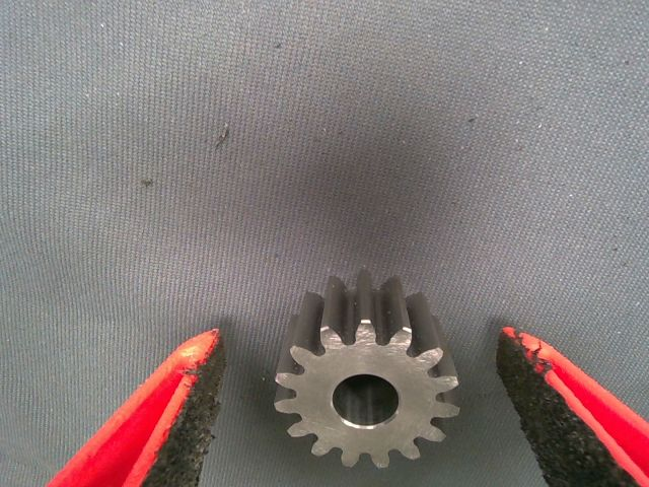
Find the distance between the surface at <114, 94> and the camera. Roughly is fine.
About 9 centimetres.
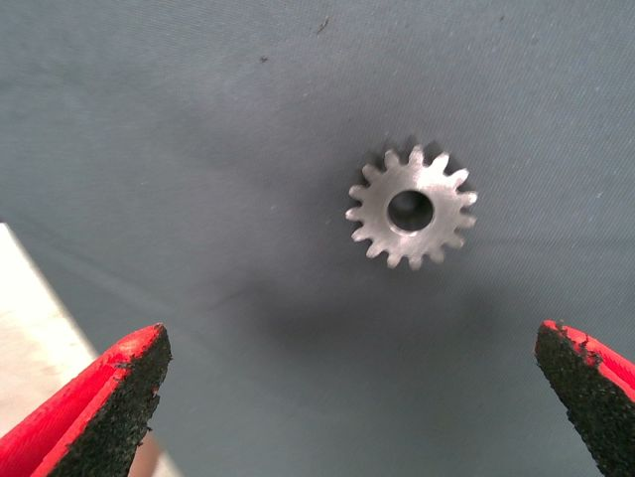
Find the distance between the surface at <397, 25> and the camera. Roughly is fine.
About 12 centimetres.
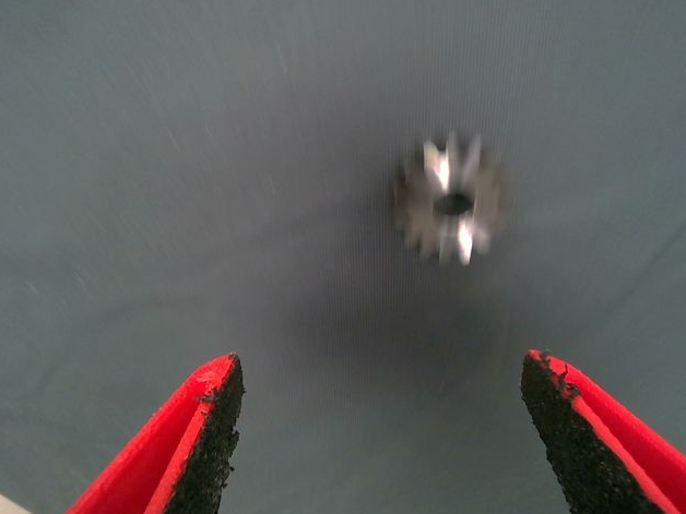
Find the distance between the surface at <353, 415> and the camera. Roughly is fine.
About 22 centimetres.
